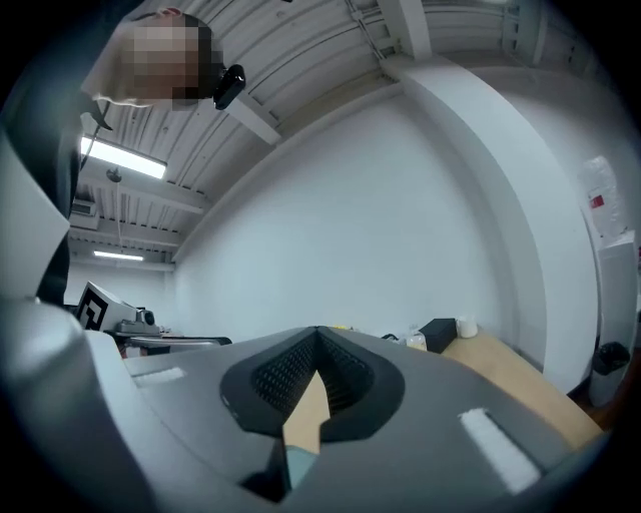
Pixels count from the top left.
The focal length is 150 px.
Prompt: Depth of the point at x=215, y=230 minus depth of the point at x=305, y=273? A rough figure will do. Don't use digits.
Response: Seventy-three centimetres.

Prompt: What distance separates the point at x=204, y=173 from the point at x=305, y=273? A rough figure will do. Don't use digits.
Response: Two hundred one centimetres.

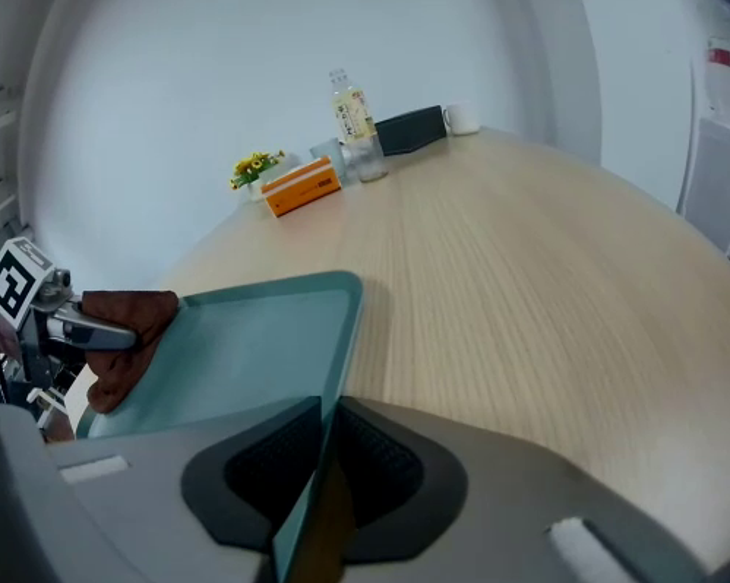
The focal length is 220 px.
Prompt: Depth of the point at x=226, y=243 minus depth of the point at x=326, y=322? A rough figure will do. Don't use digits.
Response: Thirty centimetres.

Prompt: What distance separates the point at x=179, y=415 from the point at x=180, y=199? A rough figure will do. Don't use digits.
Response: One hundred twenty-six centimetres.

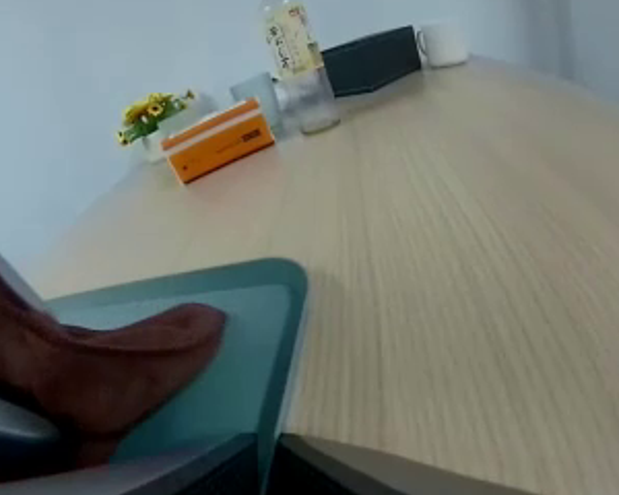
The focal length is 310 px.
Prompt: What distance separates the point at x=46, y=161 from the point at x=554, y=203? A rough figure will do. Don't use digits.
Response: One hundred forty centimetres.

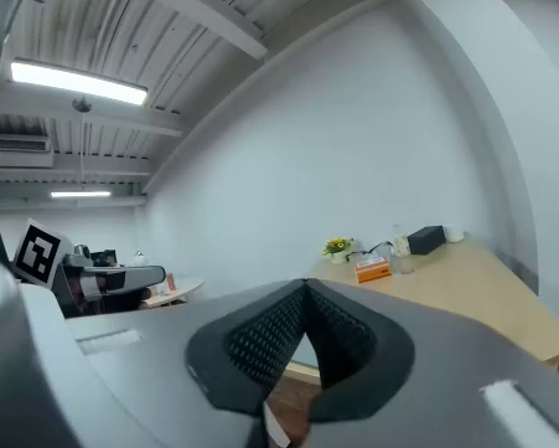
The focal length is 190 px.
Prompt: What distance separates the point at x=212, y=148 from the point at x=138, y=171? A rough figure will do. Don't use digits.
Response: Two hundred four centimetres.

